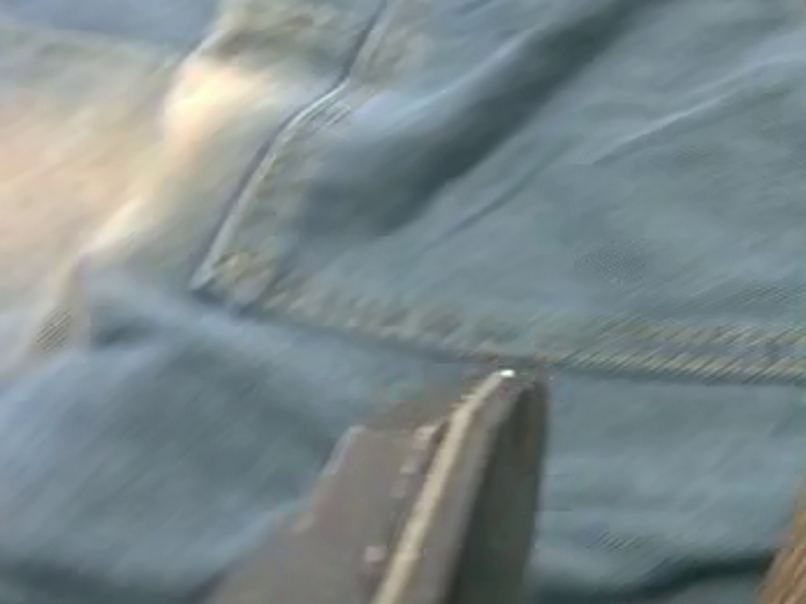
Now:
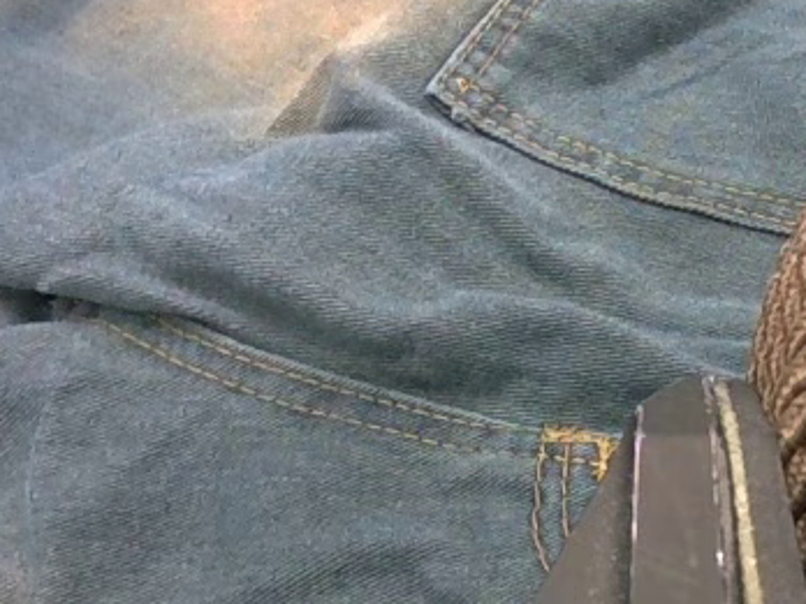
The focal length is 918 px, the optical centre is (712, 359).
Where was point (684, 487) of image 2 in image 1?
moved
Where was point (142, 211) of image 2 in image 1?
out of view
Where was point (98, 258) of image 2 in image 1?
out of view
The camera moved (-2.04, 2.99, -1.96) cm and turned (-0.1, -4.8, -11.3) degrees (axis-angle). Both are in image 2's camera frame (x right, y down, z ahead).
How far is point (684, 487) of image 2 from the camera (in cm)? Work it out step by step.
Same point in image 1: it moved, so can't triangulate
Depth ~ 6.9 cm
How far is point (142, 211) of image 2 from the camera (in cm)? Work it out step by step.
Same point in image 1: out of view, so can't triangulate
Depth ~ 23.8 cm
